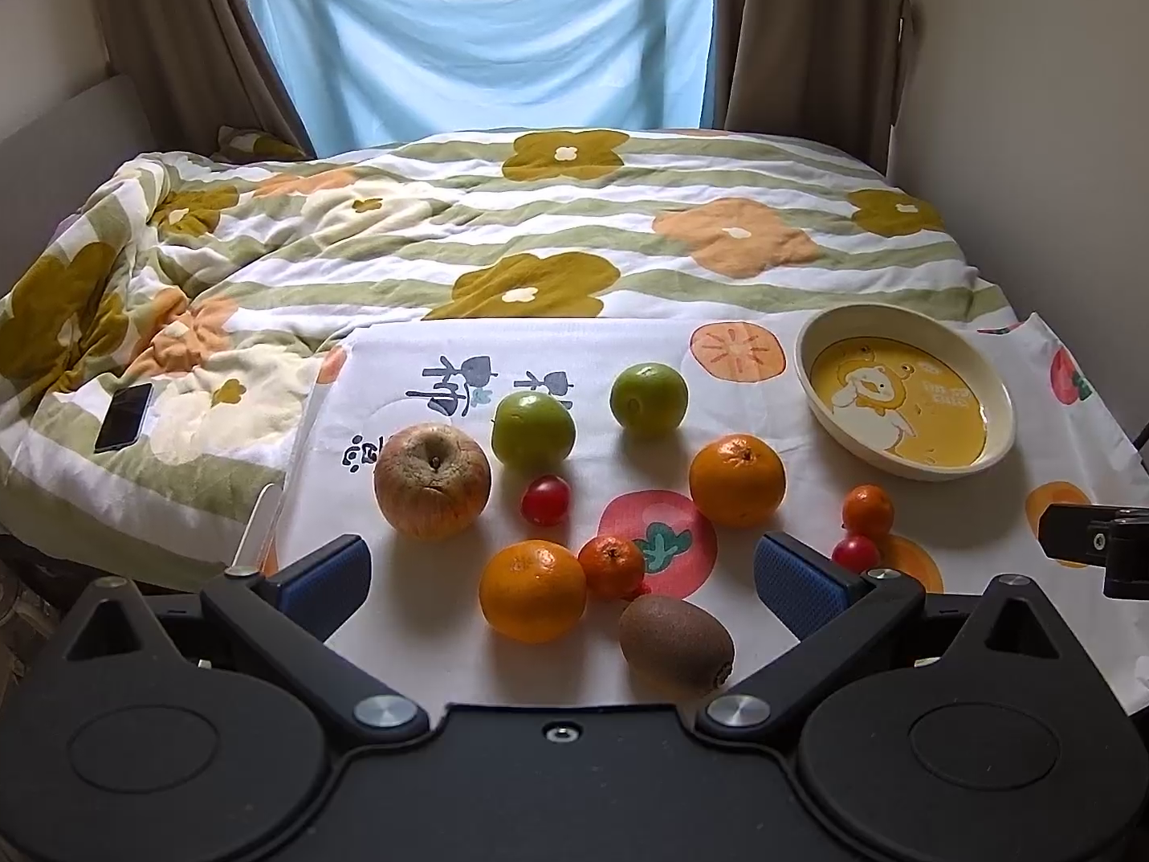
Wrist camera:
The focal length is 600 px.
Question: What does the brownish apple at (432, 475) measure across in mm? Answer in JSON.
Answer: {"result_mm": 68}

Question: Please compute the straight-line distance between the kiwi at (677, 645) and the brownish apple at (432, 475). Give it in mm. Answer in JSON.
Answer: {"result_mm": 162}

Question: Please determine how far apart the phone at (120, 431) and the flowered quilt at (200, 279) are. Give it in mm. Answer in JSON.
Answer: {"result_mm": 388}

